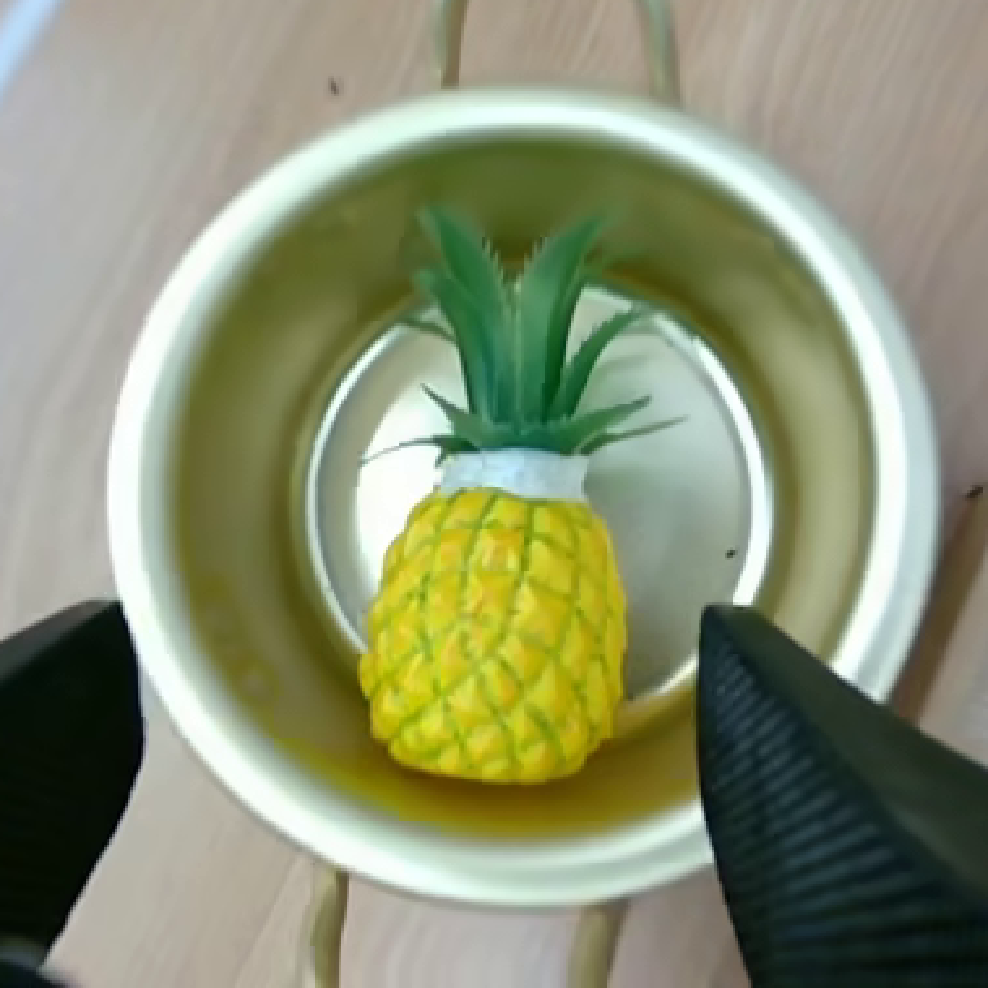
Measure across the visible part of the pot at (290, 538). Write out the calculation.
Actual span ≈ 17.6 cm
Opposite edges: (222, 782), (803, 191)
Span in pixels = √((803 − 222)² + (782 − 191)²) = 829 px
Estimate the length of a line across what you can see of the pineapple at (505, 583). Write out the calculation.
Actual span ≈ 12.6 cm
Opposite edges: (478, 781), (555, 236)
Span in pixels = √((555 − 478)² + (781 − 236)²) = 550 px
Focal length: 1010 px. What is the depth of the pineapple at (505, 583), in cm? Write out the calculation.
Depth = focal length × actual span / span in pixels = 1010 × 12.6 / 550 = 23.1 cm
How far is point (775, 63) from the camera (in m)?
0.322
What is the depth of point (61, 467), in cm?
30.3
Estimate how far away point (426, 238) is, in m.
0.259
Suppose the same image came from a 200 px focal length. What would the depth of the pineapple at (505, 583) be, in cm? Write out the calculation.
Depth = focal length × actual span / span in pixels = 200 × 12.6 / 550 = 4.6 cm
